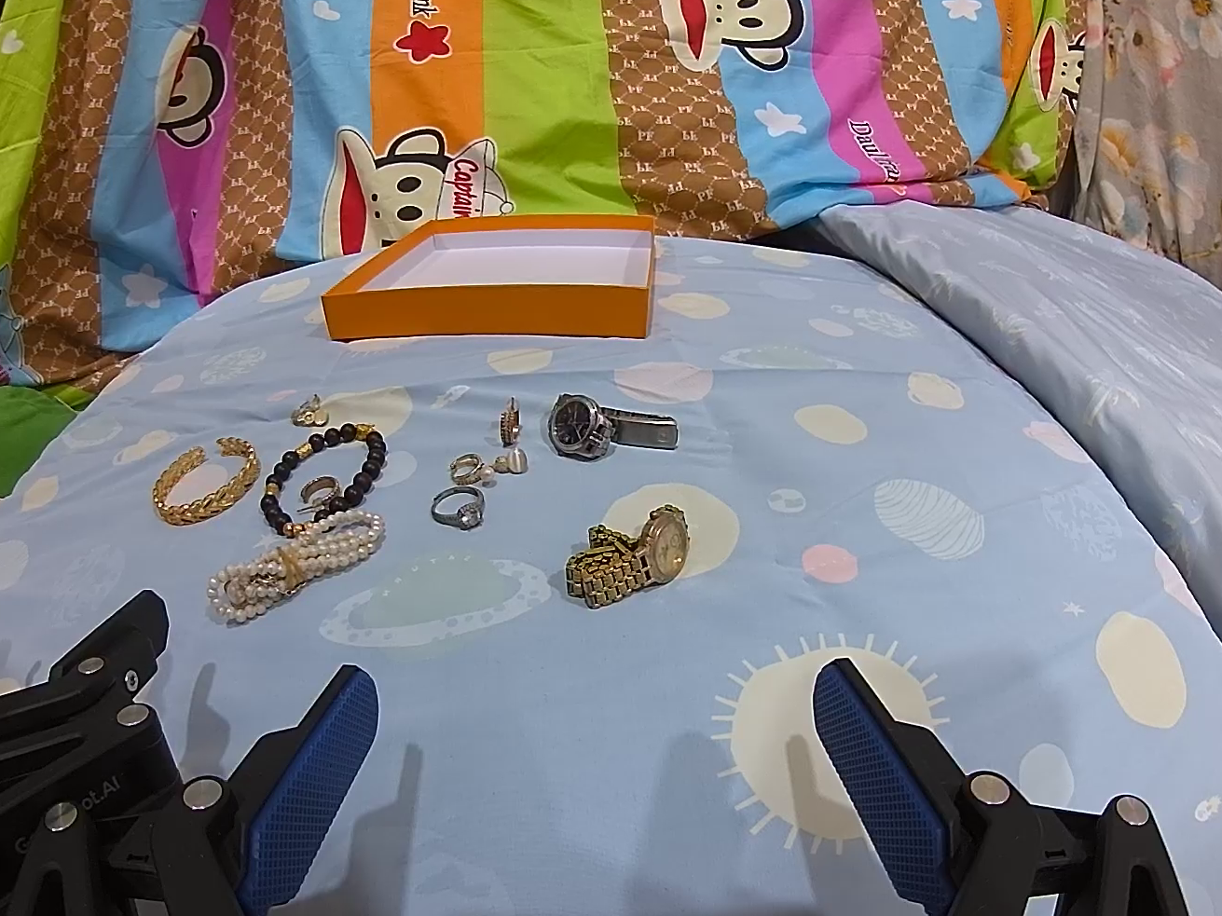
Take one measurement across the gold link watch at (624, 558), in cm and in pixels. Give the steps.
True size ~ 4.2 cm
Endpoints: (565, 576), (689, 539)
Size in the image = sqrt((689 - 565)**2 + (576 - 539)**2) = 129 px
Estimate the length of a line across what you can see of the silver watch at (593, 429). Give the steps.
True size ~ 5.6 cm
Endpoints: (548, 421), (677, 445)
Size in the image = sqrt((677 - 548)**2 + (445 - 421)**2) = 131 px
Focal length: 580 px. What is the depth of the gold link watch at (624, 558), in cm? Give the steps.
Depth = focal length * true size / size in the image = 580 * 4.2 / 129 = 18.9 cm
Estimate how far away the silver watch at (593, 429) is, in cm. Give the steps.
Depth = focal length * true size / size in the image = 580 * 5.6 / 131 = 24.8 cm
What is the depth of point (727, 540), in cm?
19.8
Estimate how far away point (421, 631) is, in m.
0.171
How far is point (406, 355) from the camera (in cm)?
31.5
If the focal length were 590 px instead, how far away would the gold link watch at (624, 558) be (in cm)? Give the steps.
Depth = focal length * true size / size in the image = 590 * 4.2 / 129 = 19.2 cm
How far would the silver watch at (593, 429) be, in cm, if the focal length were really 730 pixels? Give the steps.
Depth = focal length * true size / size in the image = 730 * 5.6 / 131 = 31.2 cm
